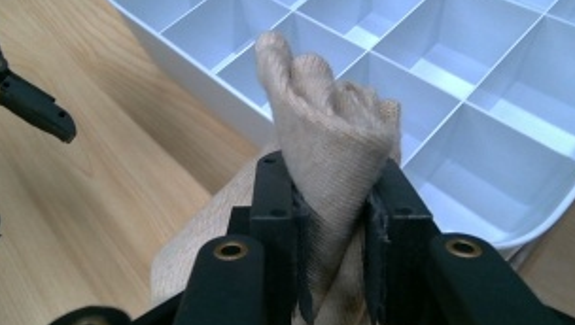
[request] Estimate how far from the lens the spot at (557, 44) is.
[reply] Roughly 0.234 m
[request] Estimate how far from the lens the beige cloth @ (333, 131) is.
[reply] Roughly 0.079 m
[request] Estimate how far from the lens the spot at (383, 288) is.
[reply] Roughly 0.077 m
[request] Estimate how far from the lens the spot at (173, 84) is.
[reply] Roughly 0.331 m
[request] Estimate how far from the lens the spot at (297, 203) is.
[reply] Roughly 0.087 m
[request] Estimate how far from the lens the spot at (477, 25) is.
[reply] Roughly 0.264 m
